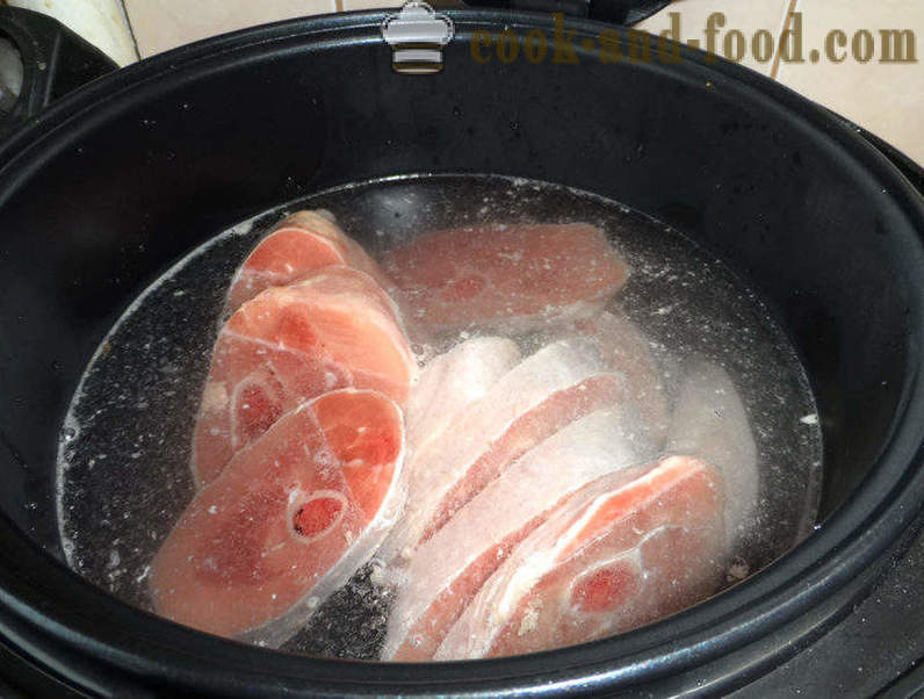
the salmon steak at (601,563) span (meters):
0.11
